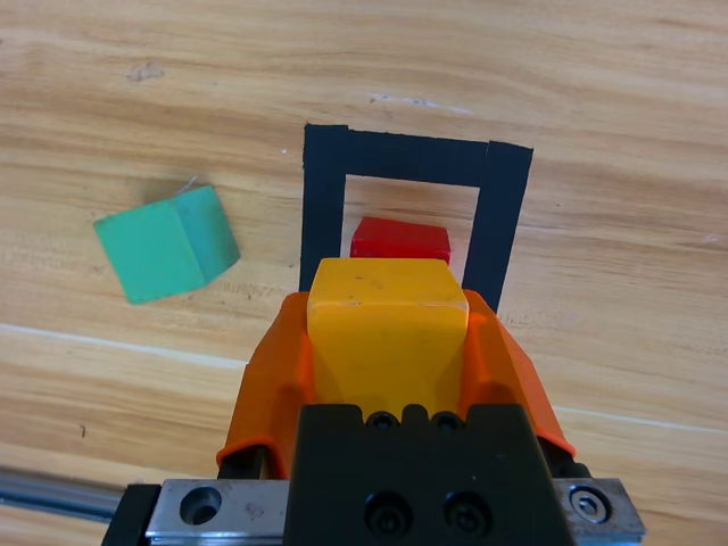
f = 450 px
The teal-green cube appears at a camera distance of 7.4 inches.
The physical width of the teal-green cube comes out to 2.1 inches.
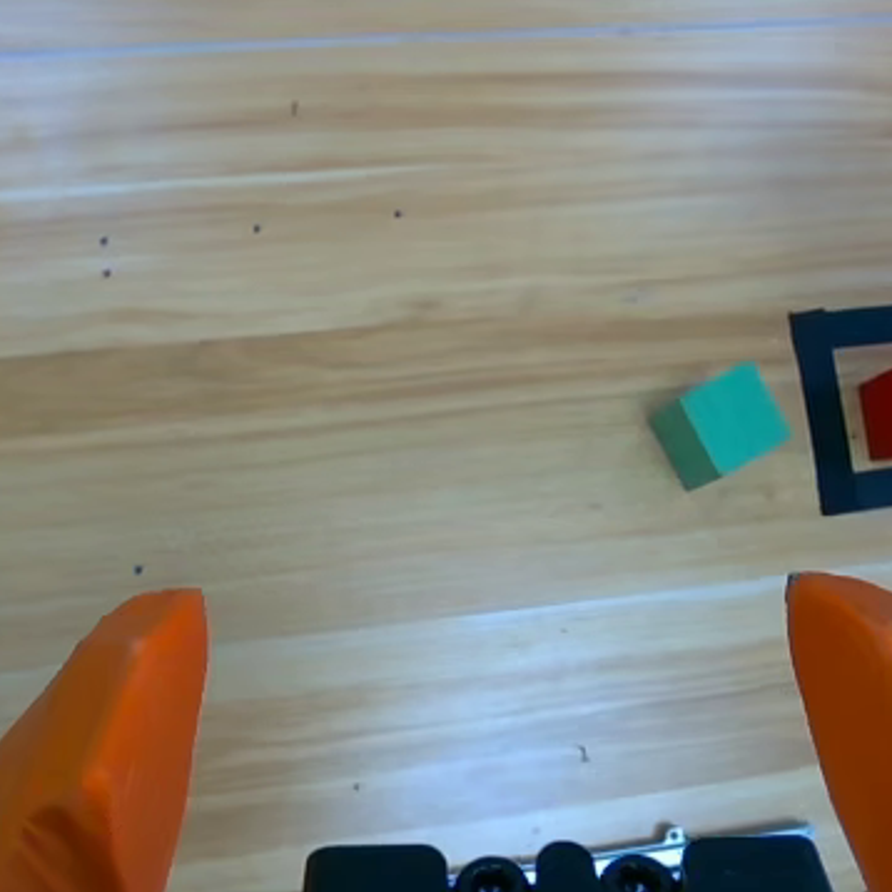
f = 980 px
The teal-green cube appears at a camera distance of 17.0 inches.
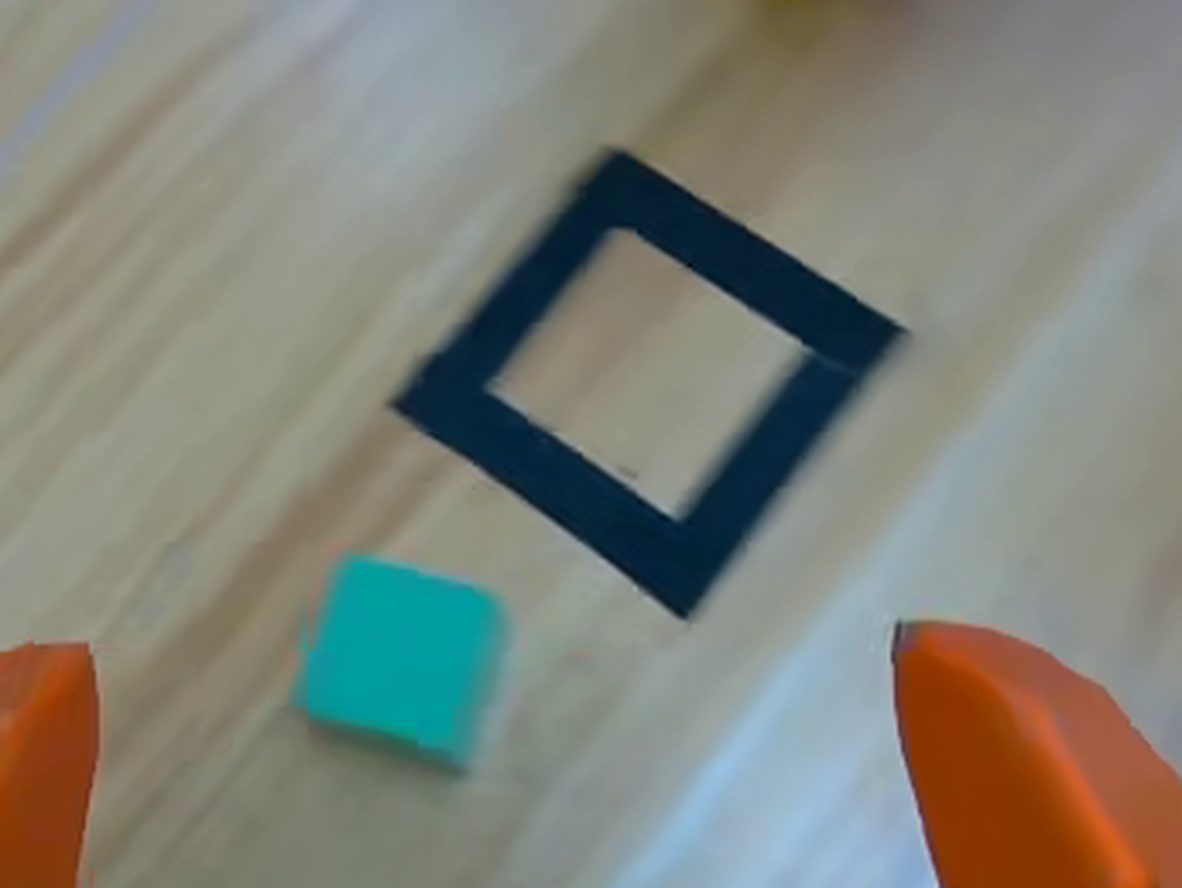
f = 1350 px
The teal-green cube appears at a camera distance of 12.5 inches.
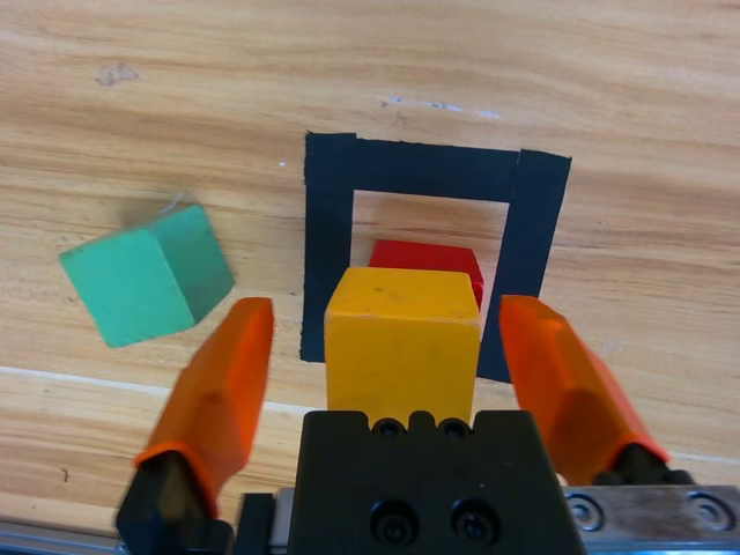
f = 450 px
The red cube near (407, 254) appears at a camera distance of 6.9 inches.
